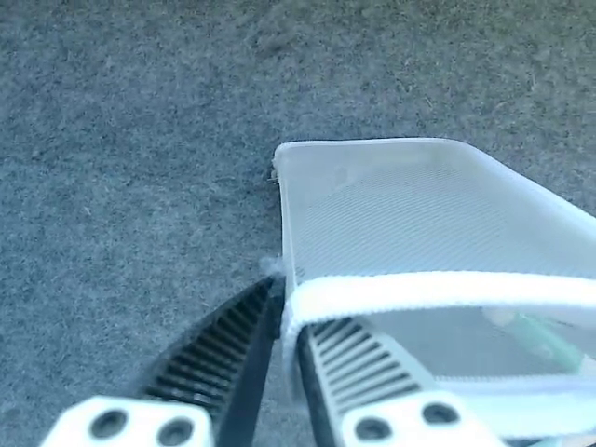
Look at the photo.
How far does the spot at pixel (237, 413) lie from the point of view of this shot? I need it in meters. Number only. 0.089
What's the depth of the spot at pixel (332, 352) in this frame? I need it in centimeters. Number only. 9.7
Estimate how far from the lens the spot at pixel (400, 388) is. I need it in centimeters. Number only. 8.6
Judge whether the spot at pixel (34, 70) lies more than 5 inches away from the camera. yes
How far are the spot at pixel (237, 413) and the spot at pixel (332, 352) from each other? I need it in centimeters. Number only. 2.4
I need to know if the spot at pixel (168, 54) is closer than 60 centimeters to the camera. yes
